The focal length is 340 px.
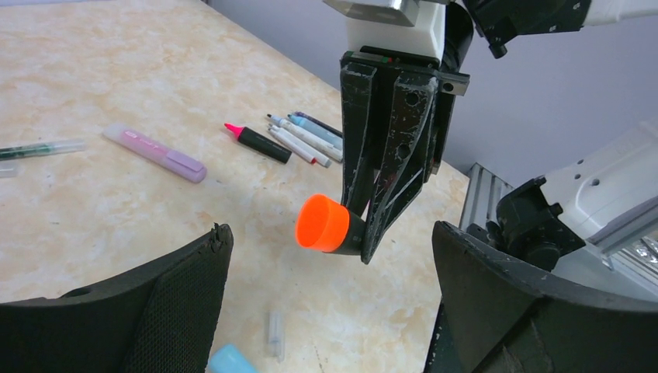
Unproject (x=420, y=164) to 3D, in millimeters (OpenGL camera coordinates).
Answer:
(61, 16, -235)

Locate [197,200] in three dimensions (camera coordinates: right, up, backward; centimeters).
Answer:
(-15.1, -1.5, -36.9)

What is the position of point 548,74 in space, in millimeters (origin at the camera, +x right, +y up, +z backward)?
(377, 197, -583)

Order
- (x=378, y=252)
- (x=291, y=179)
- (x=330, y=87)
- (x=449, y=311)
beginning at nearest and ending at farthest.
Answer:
(x=449, y=311) < (x=378, y=252) < (x=291, y=179) < (x=330, y=87)

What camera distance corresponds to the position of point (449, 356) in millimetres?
362

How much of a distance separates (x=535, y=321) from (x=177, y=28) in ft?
2.296

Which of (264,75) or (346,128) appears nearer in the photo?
(346,128)

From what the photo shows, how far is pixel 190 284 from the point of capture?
10.4 centimetres

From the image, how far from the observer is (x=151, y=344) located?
82 mm

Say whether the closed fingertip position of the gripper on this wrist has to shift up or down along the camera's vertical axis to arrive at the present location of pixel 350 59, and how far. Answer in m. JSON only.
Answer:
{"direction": "up", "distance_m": 0.097}

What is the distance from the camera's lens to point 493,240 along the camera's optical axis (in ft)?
1.394

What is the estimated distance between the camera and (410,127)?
0.199 metres

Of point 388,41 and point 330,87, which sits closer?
point 388,41

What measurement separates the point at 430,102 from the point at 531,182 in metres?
0.278

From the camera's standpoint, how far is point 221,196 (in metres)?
0.386

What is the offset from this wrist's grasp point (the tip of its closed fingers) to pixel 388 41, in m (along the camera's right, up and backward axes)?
(0.032, 0.105, -0.049)

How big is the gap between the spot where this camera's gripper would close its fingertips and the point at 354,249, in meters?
0.069

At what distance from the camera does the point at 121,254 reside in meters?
0.297

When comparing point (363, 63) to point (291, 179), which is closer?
point (363, 63)

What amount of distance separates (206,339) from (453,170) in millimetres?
615

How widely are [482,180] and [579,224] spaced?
0.329 metres

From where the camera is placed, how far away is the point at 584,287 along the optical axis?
78 mm

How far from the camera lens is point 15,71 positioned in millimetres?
388

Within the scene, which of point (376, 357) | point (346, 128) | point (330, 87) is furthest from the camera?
point (330, 87)

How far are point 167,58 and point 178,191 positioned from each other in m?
0.278

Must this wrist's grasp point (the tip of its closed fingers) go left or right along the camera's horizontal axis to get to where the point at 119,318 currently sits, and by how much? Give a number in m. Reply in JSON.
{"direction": "left", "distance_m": 0.045}

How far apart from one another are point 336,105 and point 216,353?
487 millimetres
